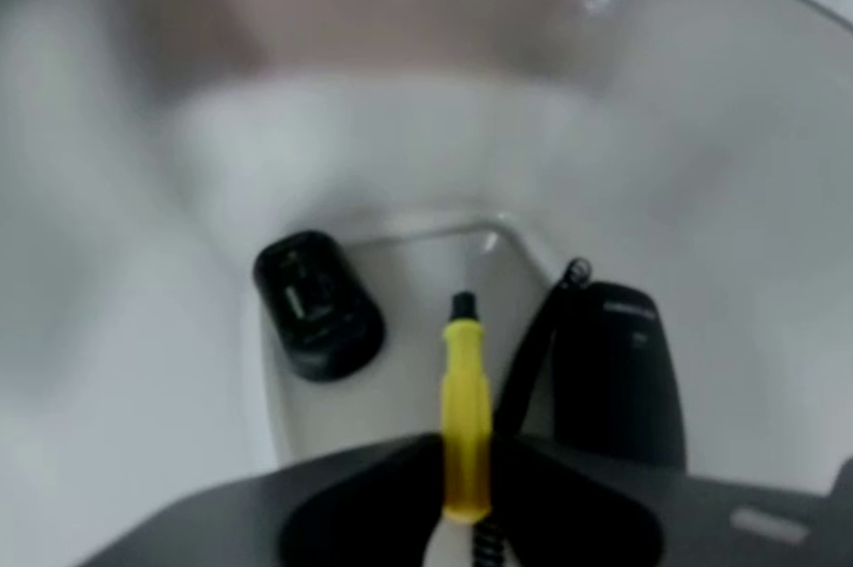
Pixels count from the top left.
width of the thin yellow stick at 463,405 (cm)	2.0
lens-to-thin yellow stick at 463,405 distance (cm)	10.9
